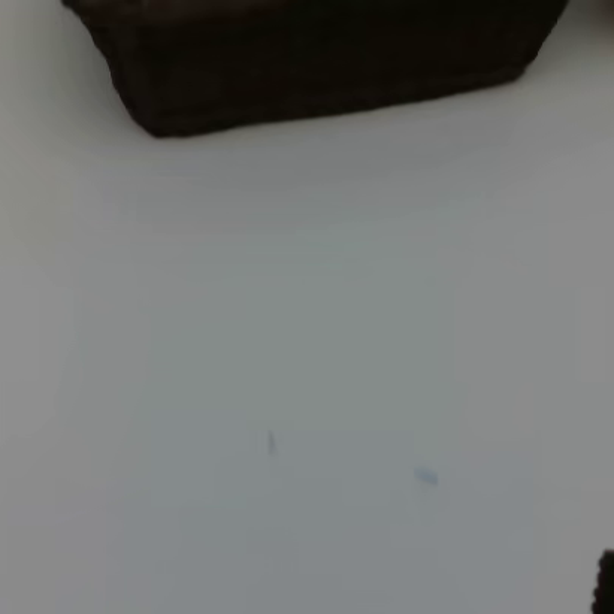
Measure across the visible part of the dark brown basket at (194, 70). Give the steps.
True size: about 21.8 cm
Opposite edges: (111, 67), (525, 67)
Size in the image = 525 - 111 = 414 px
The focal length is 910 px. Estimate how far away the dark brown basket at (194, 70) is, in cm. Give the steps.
Distance = focal length * true size / size in the image = 910 * 21.8 / 414 = 47.9 cm
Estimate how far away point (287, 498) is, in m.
0.37
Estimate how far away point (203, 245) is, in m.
0.44
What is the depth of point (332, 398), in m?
0.40
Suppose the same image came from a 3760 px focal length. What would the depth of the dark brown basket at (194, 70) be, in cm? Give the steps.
Distance = focal length * true size / size in the image = 3760 * 21.8 / 414 = 198.0 cm
